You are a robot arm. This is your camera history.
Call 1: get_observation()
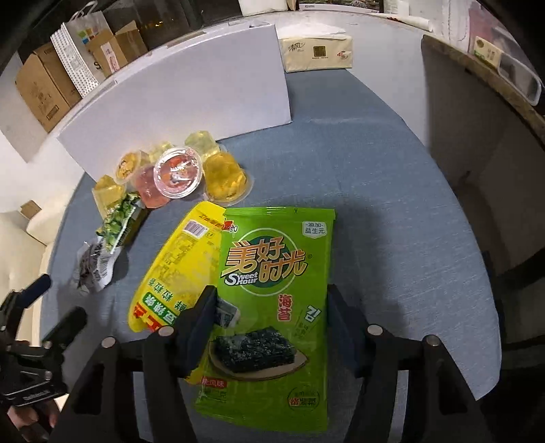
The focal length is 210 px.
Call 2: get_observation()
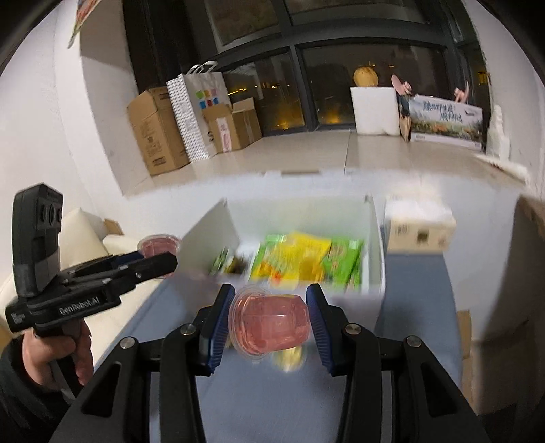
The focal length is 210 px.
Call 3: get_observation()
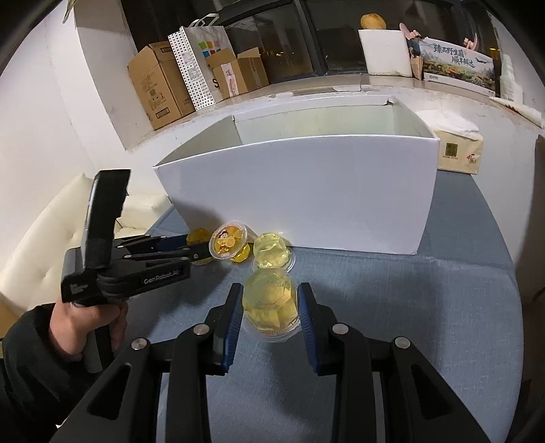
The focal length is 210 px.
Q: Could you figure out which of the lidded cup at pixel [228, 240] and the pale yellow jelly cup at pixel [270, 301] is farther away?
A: the lidded cup
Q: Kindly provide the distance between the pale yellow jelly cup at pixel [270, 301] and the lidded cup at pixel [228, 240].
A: approximately 12.2 centimetres
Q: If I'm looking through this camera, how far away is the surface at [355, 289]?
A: approximately 17.2 centimetres
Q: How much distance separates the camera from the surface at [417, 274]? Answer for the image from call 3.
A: approximately 15.9 centimetres
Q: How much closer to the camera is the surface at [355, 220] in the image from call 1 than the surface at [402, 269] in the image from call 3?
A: 2.2 centimetres
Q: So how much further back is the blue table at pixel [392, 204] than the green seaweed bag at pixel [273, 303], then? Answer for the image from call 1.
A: approximately 3.7 centimetres
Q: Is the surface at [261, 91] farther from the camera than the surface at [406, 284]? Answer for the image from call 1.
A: yes
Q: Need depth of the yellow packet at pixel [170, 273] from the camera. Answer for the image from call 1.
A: approximately 13.0 centimetres
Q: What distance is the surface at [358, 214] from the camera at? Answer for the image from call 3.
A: approximately 16.5 centimetres
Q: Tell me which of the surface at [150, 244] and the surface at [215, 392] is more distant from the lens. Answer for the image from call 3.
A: the surface at [150, 244]
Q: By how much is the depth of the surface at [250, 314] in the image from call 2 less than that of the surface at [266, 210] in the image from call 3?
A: 8.6 centimetres
